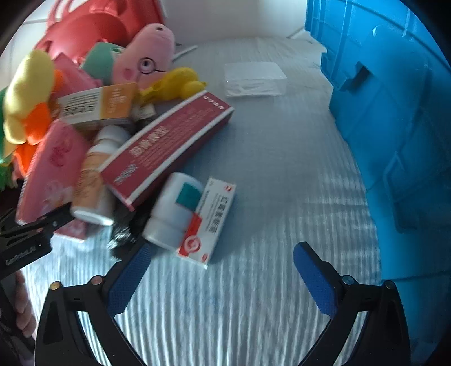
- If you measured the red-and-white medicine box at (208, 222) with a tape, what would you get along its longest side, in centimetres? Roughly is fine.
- 7 cm
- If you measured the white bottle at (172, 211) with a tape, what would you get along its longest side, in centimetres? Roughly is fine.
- 6 cm
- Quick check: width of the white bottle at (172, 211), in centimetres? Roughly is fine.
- 3 cm
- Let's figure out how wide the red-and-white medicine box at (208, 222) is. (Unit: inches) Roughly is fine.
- 1 in
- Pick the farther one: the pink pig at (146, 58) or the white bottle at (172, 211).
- The pink pig
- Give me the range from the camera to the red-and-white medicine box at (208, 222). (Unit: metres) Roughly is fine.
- 0.13 m
